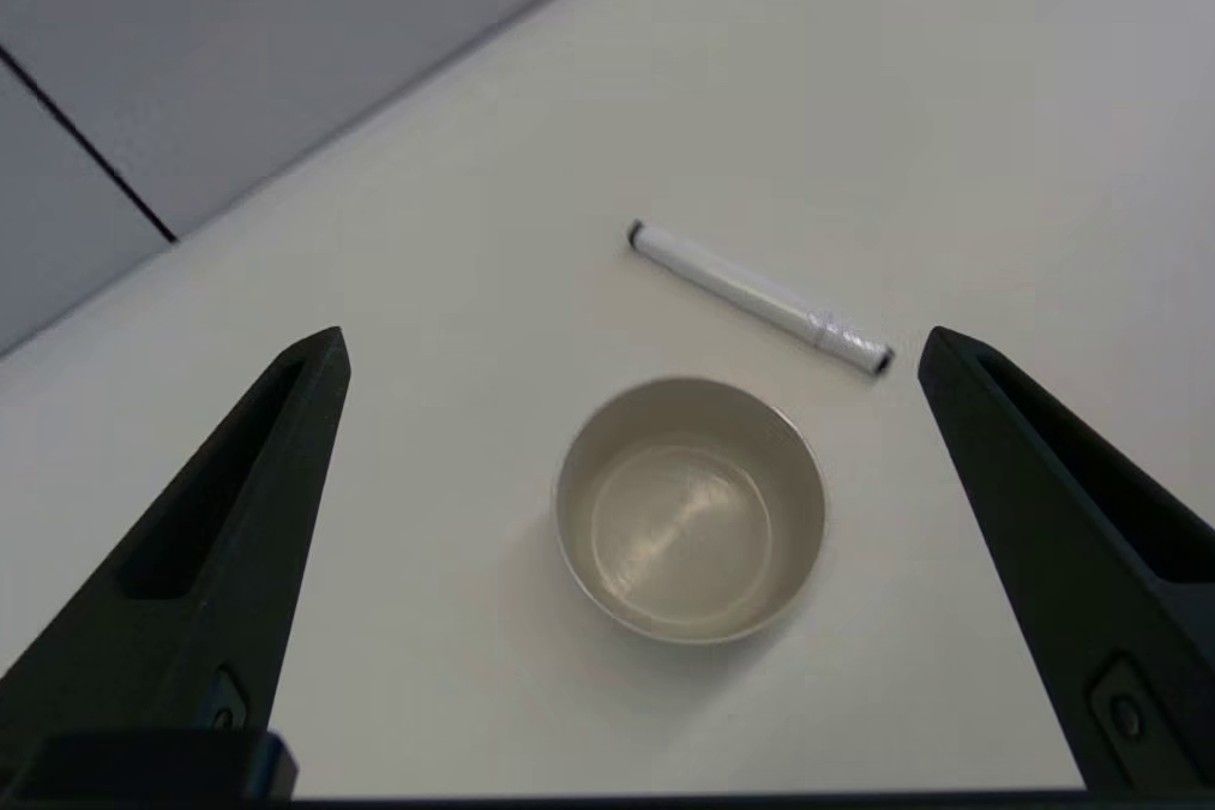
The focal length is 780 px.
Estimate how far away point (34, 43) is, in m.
0.329
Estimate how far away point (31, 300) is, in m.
0.420
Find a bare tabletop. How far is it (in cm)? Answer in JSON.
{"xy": [1005, 126], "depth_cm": 45.0}
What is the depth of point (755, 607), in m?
0.342
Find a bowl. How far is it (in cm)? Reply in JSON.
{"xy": [691, 511], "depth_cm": 36.7}
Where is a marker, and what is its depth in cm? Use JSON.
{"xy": [762, 297], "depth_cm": 40.7}
